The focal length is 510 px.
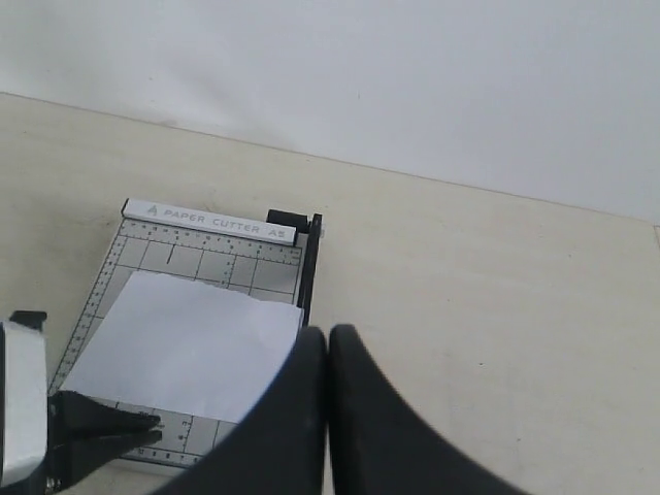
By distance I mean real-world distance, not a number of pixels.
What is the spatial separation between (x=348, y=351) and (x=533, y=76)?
17.51 inches

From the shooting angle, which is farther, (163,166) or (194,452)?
(163,166)

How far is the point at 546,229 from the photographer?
1.928ft

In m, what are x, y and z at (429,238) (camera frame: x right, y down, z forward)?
(0.115, 0.022, 0.561)

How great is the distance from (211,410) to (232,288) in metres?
0.11

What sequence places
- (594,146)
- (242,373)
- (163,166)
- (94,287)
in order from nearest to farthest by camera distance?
(242,373) → (94,287) → (594,146) → (163,166)

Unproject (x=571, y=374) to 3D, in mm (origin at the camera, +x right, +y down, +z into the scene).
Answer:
(235, 148, 489)

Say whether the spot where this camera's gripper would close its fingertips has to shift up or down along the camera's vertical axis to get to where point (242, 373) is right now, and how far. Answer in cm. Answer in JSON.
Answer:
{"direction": "down", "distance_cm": 9.2}

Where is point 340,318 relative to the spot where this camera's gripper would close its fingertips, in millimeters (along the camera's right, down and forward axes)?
(16, 62, 373)

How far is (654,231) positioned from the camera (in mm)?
605

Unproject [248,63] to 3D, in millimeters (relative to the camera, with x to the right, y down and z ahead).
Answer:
(-78, -157, 517)

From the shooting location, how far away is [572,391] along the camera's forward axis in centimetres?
48.0

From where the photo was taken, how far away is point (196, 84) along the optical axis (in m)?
0.55

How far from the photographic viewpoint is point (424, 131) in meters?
0.55

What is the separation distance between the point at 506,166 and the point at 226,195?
1.032 feet

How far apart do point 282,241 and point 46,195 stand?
0.26m

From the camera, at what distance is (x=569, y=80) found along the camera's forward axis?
18.53 inches

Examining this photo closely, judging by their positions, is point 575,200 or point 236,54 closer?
point 236,54

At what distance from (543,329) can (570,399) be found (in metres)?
0.07

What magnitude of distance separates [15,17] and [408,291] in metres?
0.48

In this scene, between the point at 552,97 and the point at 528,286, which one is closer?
the point at 552,97

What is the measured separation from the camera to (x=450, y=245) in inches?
22.00

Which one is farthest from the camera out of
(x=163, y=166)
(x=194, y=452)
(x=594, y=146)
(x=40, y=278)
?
(x=163, y=166)

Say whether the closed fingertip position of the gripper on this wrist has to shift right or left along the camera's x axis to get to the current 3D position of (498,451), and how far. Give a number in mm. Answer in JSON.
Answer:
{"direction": "right", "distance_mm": 149}

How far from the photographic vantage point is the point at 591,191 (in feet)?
1.92

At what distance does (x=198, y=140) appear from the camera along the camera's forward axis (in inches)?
23.69

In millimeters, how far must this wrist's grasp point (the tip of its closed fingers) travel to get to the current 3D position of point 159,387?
325
